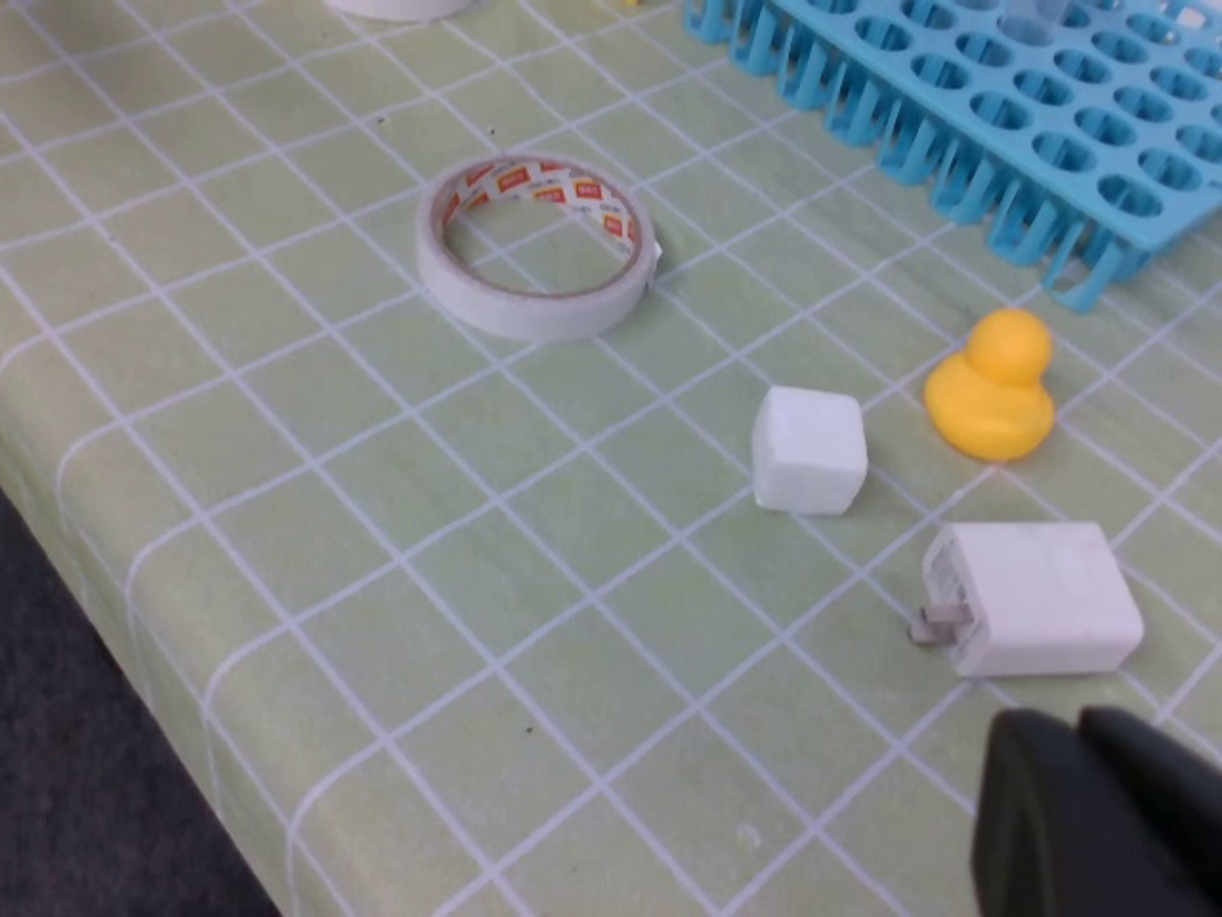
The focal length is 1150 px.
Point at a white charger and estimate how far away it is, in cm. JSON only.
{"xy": [1035, 598], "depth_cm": 37.0}
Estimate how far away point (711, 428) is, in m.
0.434
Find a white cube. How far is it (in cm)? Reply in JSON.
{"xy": [812, 449], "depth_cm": 39.8}
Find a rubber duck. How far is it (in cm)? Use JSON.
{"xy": [993, 388], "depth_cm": 43.5}
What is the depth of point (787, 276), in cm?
49.5
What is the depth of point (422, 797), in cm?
33.2
